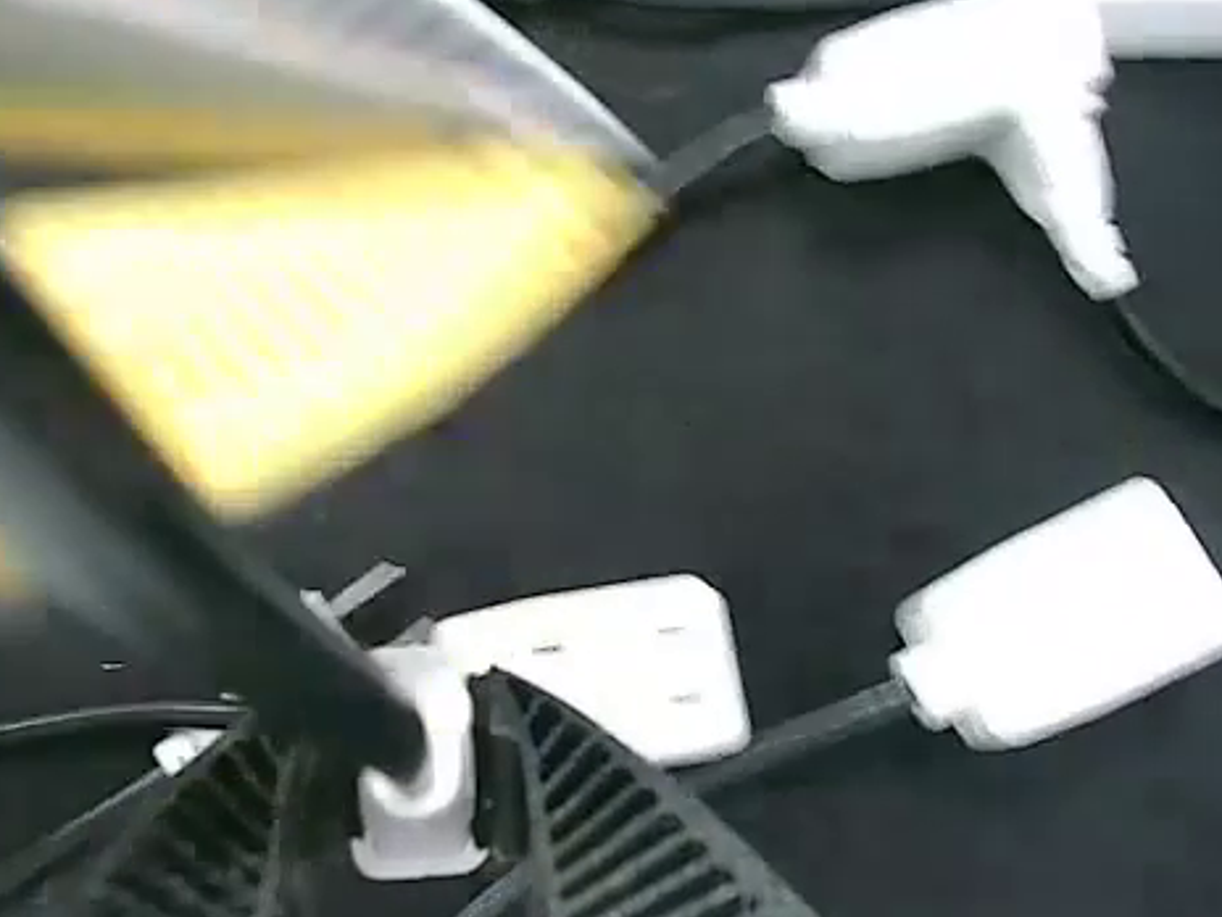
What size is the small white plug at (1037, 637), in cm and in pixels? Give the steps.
Physical size ≈ 5.5 cm
Edge pixels: (914, 699), (1204, 554)
Apparent size = √((1204 − 914)² + (699 − 554)²) = 324 px
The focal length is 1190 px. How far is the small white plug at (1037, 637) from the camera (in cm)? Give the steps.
Depth = focal length × physical size / apparent size = 1190 × 5.5 / 324 = 20.2 cm
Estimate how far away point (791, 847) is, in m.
0.210
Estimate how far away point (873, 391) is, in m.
0.236
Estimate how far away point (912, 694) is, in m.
0.207
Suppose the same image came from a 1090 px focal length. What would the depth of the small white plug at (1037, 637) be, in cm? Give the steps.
Depth = focal length × physical size / apparent size = 1090 × 5.5 / 324 = 18.5 cm
